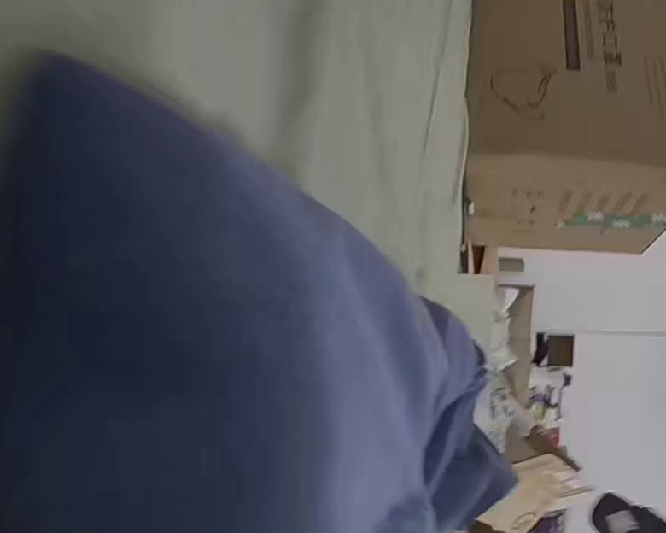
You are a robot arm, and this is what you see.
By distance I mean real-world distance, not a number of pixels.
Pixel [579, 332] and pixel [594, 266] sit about 0.46m from each other.
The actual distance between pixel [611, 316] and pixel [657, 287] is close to 0.39m.
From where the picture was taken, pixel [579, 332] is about 2.88m away.
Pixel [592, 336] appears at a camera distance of 2.88m.
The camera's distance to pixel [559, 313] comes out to 2.96m.
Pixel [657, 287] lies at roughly 2.75m from the camera.
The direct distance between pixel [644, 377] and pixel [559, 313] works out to 0.75m.
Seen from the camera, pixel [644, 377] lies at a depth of 2.68m.
